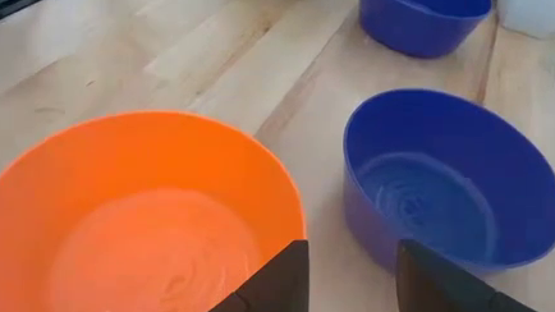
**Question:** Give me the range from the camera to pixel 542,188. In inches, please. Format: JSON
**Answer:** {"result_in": 8.1}

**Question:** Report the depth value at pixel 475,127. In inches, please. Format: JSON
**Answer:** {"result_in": 9.5}

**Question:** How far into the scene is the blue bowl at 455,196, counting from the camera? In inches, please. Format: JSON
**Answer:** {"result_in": 9.7}

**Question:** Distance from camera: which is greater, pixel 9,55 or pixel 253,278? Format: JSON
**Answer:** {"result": "pixel 9,55"}

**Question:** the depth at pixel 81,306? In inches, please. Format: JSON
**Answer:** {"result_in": 6.8}

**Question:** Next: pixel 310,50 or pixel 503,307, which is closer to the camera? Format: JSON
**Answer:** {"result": "pixel 503,307"}

